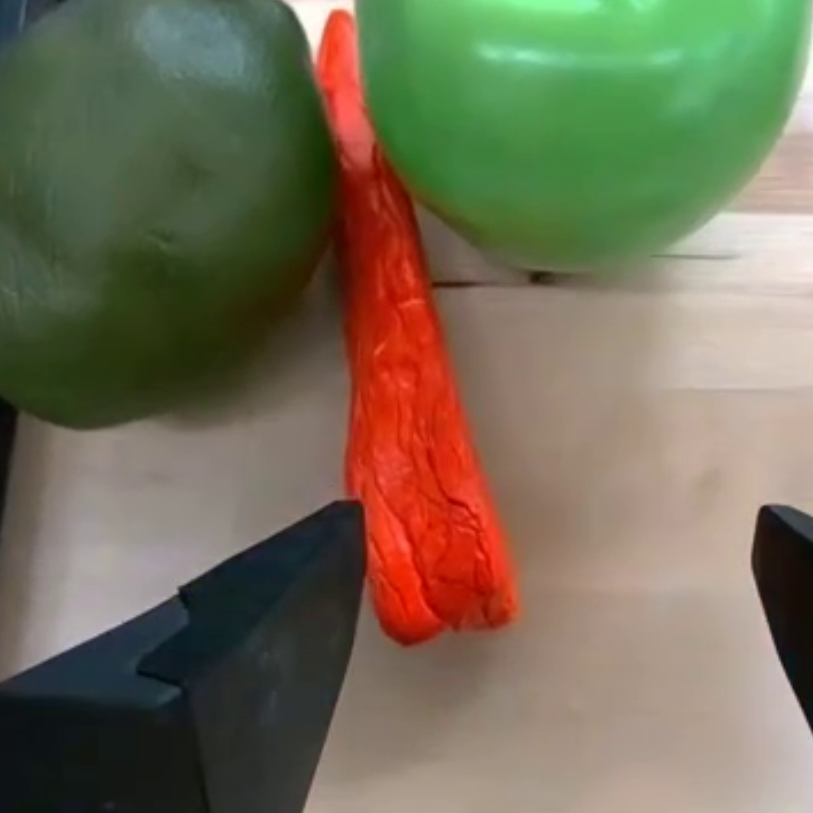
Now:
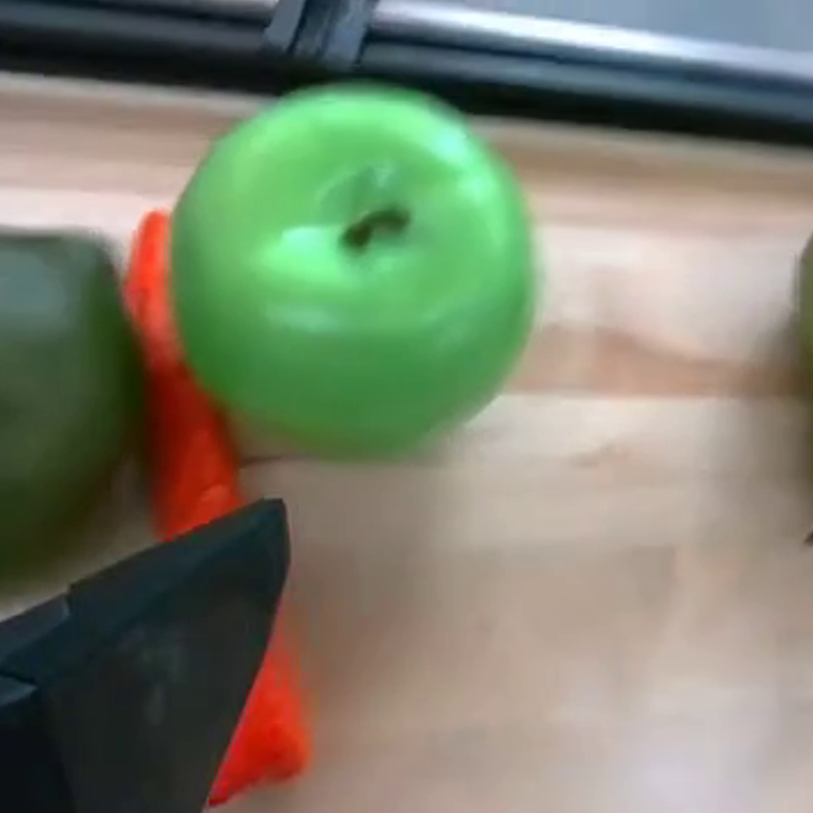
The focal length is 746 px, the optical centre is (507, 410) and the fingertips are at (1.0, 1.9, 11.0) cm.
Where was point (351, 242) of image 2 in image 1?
out of view
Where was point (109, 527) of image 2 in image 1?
[302, 345]
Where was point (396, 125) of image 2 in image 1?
out of view
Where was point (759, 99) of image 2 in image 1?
out of view
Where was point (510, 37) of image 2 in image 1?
out of view
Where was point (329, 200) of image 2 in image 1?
out of view
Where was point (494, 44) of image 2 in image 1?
out of view
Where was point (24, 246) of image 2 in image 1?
out of view
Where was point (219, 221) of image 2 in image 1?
out of view
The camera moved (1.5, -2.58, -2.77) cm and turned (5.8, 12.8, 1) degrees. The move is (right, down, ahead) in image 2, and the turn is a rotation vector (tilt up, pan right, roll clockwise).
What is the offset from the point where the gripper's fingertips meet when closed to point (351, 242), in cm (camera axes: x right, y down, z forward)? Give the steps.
In image 1: out of view, so can't triangulate
Estimated depth ≈ 15.1 cm
Right of the camera = (x - centre x) · depth / focal length = (351 - 507) · 15.1 / 746 = -3.2 cm
Down from the camera = (y - centre y) · depth / focal length = (242 - 410) · 15.1 / 746 = -3.4 cm
Offset = (right, down, depth) - fingertips = (-3.2, -3.4, 15.1) - (1.0, 1.9, 11.0) = (-4.2, -5.3, 4.1) cm
Between the fingers? no
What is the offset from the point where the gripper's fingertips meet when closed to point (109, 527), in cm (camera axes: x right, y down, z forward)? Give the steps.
In image 1: (302, 345)
Lens distortion: small
Corrected for the turn = (302, 345) rotated by (-5.8, -12.8, -1) degrees = (108, 424)
Shift in y = 424 - 527 = -103 px
Pixels from centre = 424 - 410 = 14 px
Depth = (focal length · move down - pixels from centre · move ahead) / shift = (746 · (-2.58) - 14 · (-2.77)) / (-103) = (-1924.68 - (-38.78)) / (-103) = -1885.9 / (-103) = 18.3 cm
Right of the camera = (x - centre x) · depth / focal length = (109 - 507) · 18.3 / 746 = -9.8 cm
Down from the camera = (y - centre y) · depth / focal length = (527 - 410) · 18.3 / 746 = 2.9 cm
Offset = (right, down, depth) - fingertips = (-9.8, 2.9, 18.3) - (1.0, 1.9, 11.0) = (-10.8, 1.0, 7.3) cm
Between the fingers? no
